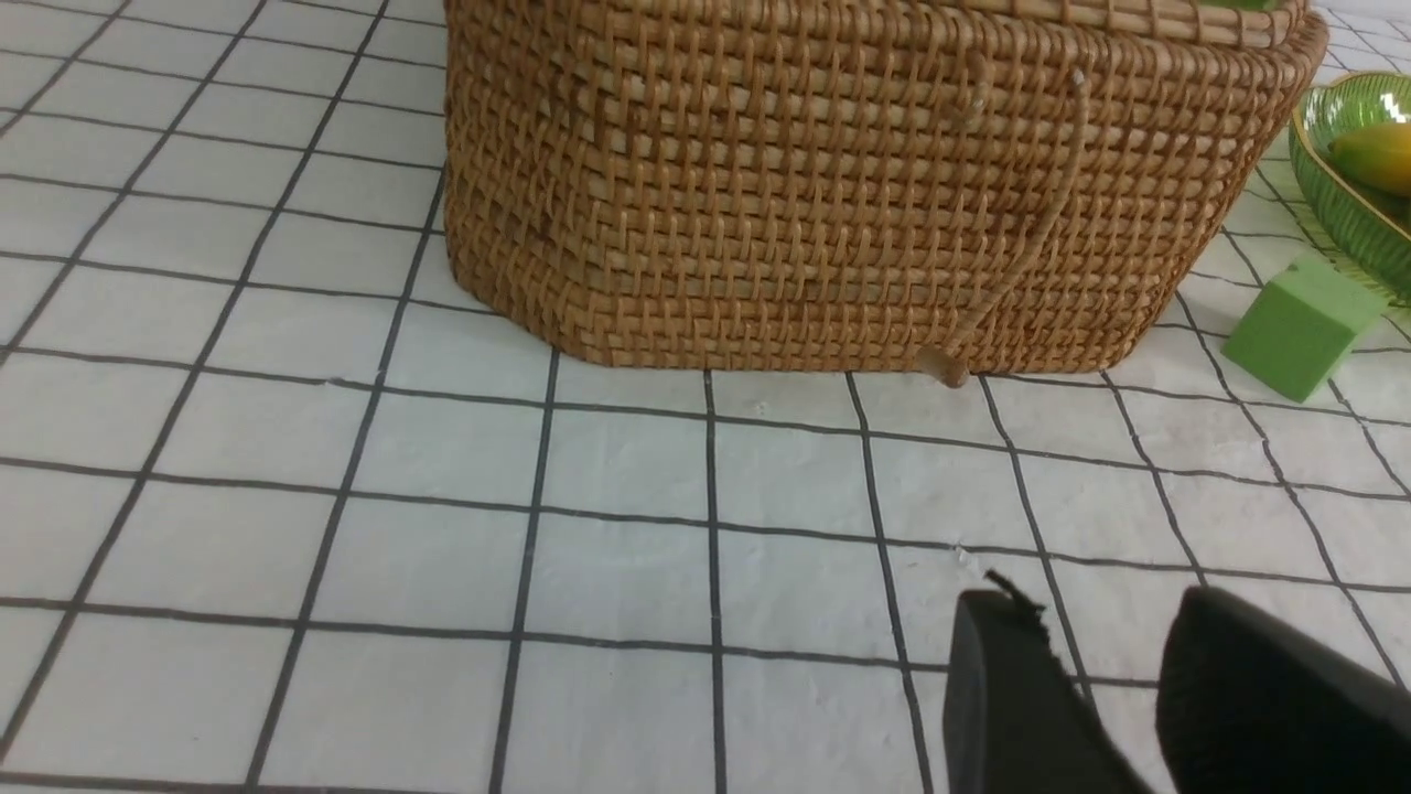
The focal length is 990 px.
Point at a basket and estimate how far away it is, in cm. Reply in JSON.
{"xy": [860, 200], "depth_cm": 28.6}
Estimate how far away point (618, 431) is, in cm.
30.4
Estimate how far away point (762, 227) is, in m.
0.288
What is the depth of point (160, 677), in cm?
22.6
